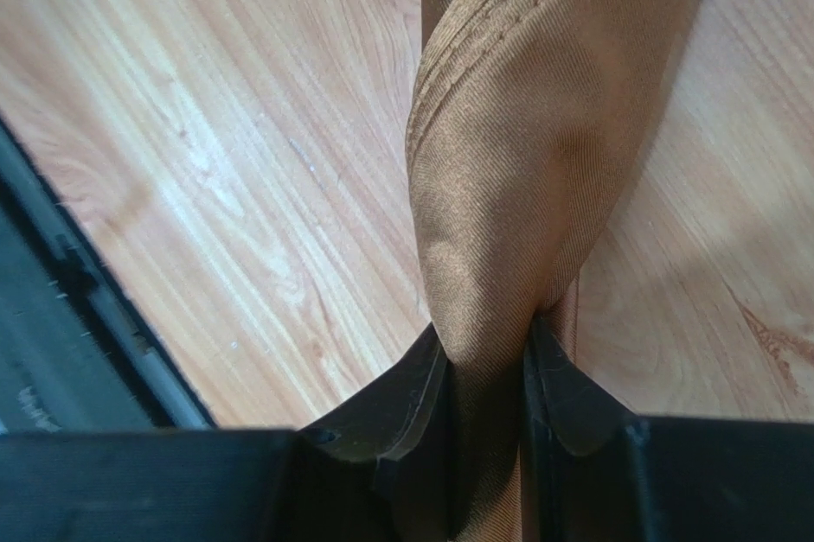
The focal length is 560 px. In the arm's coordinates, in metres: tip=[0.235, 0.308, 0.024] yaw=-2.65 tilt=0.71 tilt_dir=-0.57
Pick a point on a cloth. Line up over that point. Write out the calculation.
Cloth: at (548, 27)
Spot straight below the gripper: (498, 316)
Offset right in the picture ≈ 0.025 m
Offset up in the picture ≈ 0.070 m
Picture right, in the arm's axes = (cos(yaw), sin(yaw)) = (cos(-2.65), sin(-2.65)) = (-0.882, -0.472)
Picture up, in the arm's axes = (-sin(yaw), cos(yaw)) = (0.472, -0.882)
Move = offset right * picture right + offset up * picture up = 0.025 * (-0.882, -0.472) + 0.070 * (0.472, -0.882) = (0.011, -0.074) m
Goal = tip + move = (0.235, 0.308) + (0.011, -0.074) = (0.246, 0.234) m
Distance to move = sqrt(0.011^2 + (-0.074)^2) = 0.075 m
Lined up already (within 0.02 m)? 0.075 >= 0.02, so no
